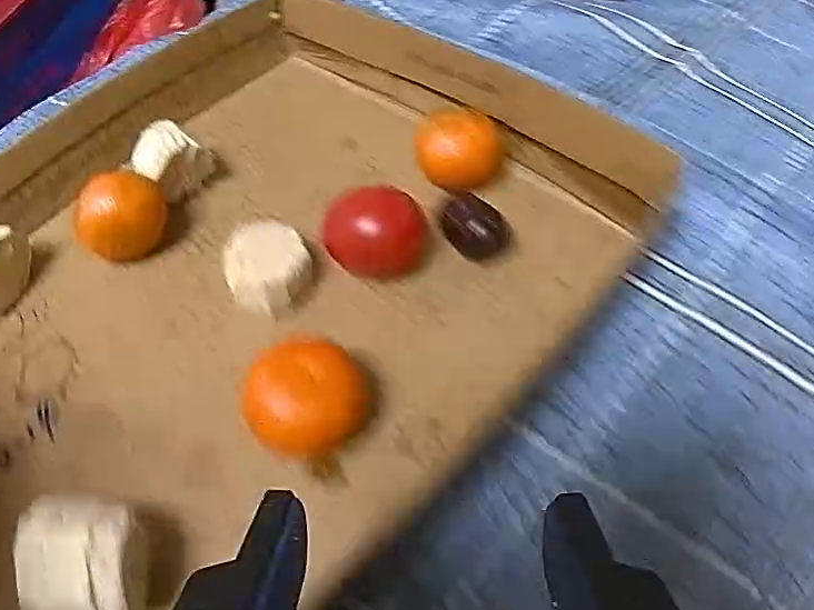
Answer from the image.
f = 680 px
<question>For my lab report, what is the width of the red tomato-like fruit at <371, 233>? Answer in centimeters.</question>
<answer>Around 3.4 cm across.</answer>
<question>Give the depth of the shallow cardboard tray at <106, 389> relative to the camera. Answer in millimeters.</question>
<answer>It's about 202 mm away.</answer>
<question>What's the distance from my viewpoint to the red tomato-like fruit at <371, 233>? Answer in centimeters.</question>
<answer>It's about 20.9 cm away.</answer>
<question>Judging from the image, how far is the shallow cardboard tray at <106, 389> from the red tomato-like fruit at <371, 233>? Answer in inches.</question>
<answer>I get 3.9 in.</answer>
